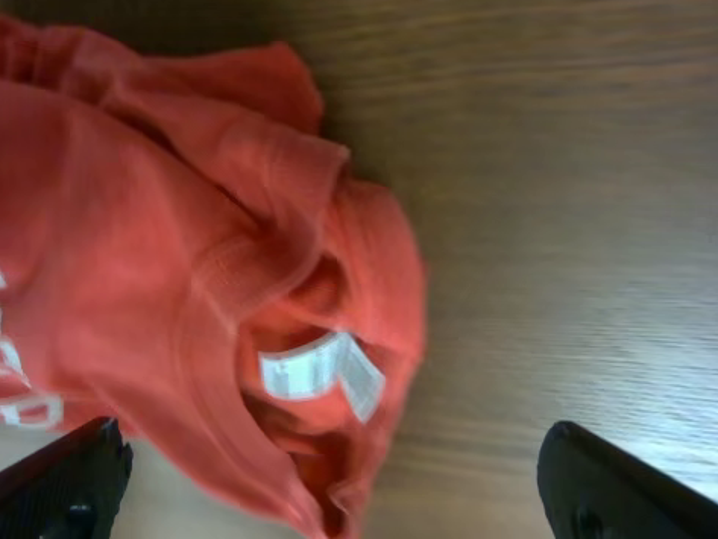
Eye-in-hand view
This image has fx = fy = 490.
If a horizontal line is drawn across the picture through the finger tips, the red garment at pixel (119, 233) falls above it.
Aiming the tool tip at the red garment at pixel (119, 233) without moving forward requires 0.065 meters to the left and 0.018 meters up.
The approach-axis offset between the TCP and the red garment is 0.068 meters.
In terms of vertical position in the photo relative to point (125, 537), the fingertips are further up.
